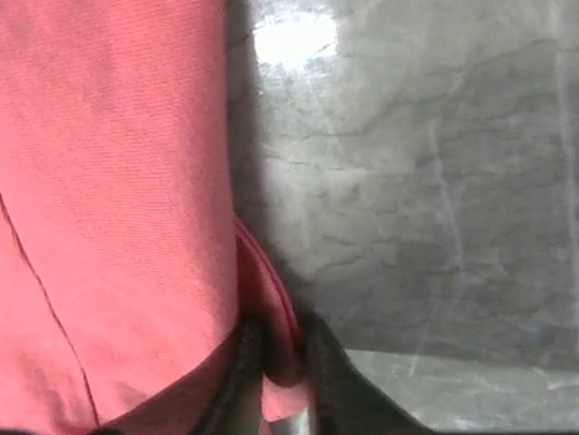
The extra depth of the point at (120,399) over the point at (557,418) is 3.9 cm.
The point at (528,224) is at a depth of 11.2 cm.
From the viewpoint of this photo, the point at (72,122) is 12.9 cm away.
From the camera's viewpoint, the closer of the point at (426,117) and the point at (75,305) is the point at (426,117).
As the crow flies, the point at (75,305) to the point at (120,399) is 3.6 cm.
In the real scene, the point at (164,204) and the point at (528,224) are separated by 7.8 cm, point to point.
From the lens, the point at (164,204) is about 13.1 cm away.
